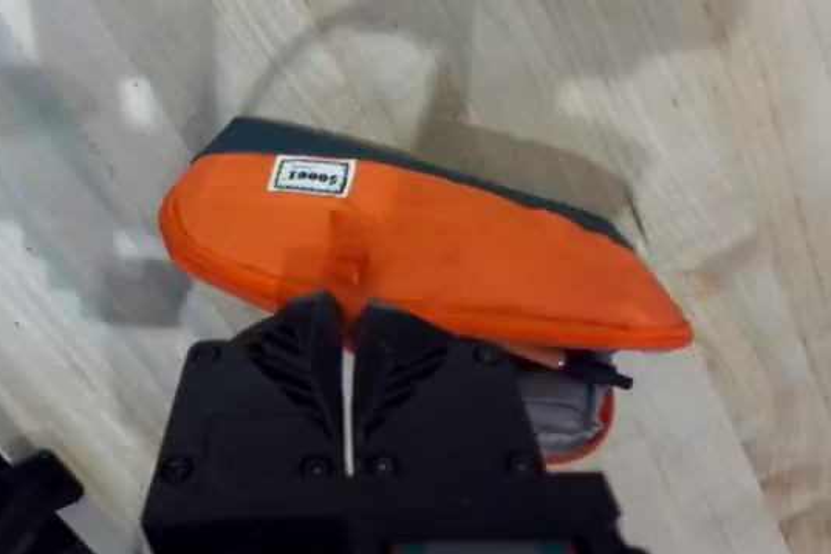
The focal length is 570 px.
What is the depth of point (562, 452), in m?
0.25
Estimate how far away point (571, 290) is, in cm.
22.7
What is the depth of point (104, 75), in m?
0.29
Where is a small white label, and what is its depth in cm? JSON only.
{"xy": [310, 175], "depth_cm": 24.9}
